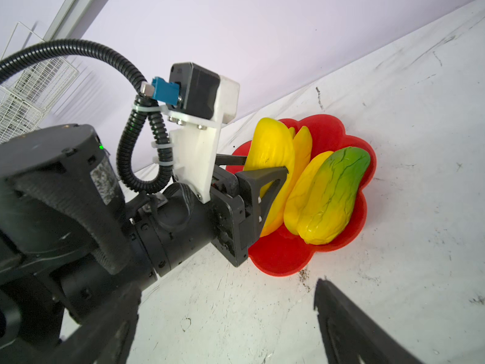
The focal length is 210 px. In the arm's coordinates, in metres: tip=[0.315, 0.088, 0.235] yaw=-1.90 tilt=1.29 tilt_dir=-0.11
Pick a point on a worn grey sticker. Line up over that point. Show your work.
Worn grey sticker: pixel (102, 173)
Spot straight below the gripper: (342, 339)
Gap right in the image ≈ -0.038 m
Gap up in the image ≈ 0.048 m
Image right, in the arm's axes = (cos(yaw), sin(yaw)) = (cos(-1.90), sin(-1.90)) = (-0.323, -0.946)
Image up, in the arm's axes = (-sin(yaw), cos(yaw)) = (0.946, -0.323)
Move = gap right × image right + gap up × image up = -0.038 × (-0.323, -0.946) + 0.048 × (0.946, -0.323) = (0.058, 0.020) m
Target = tip + move = (0.315, 0.088) + (0.058, 0.020) = (0.373, 0.108) m
Length of the move = √(0.058² + 0.020²) = 0.061 m
Lined up before the move (within 0.02 m)? 0.061 ≥ 0.02, so no
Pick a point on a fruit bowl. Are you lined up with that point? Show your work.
Fruit bowl: pixel (280, 253)
Spot straight below the gripper: (342, 339)
Gap right in the image ≈ -0.040 m
Gap up in the image ≈ 0.090 m
Image right, in the arm's axes = (cos(yaw), sin(yaw)) = (cos(-1.90), sin(-1.90)) = (-0.323, -0.946)
Image up, in the arm's axes = (-sin(yaw), cos(yaw)) = (0.946, -0.323)
Move = gap right × image right + gap up × image up = -0.040 × (-0.323, -0.946) + 0.090 × (0.946, -0.323) = (0.098, 0.009) m
Target = tip + move = (0.315, 0.088) + (0.098, 0.009) = (0.413, 0.097) m
Length of the move = √(0.098² + 0.009²) = 0.098 m
Lined up (within 0.02 m)? 0.098 ≥ 0.02, so no
